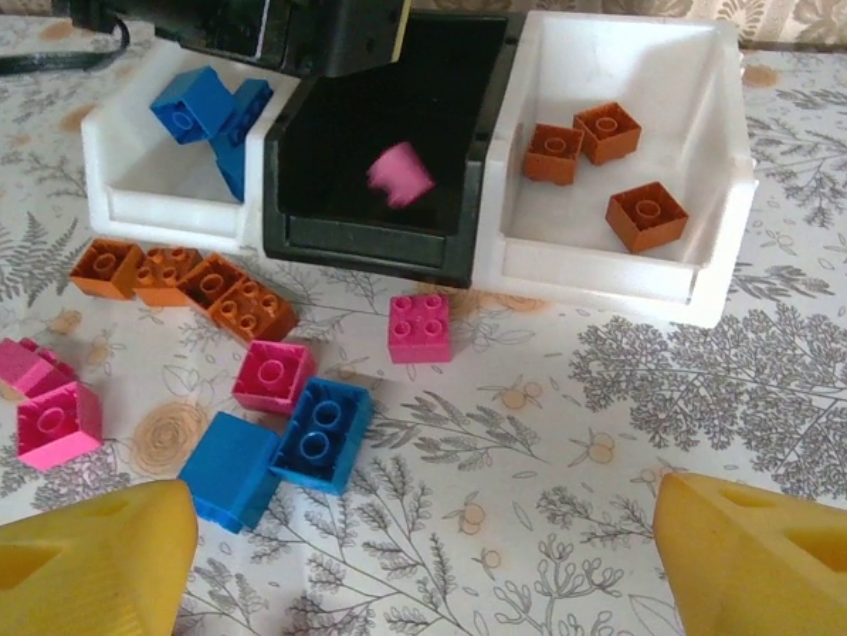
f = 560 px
**If you extend the line from the pink brick at (419, 317) through the magenta brick at (274, 374) beyond the magenta brick at (274, 374), does it keep heading right or left horizontally?**
Left.

**To help someone find the magenta brick at (274, 374), should I tell them to look right of the pink brick at (419, 317) in the image?**
No.

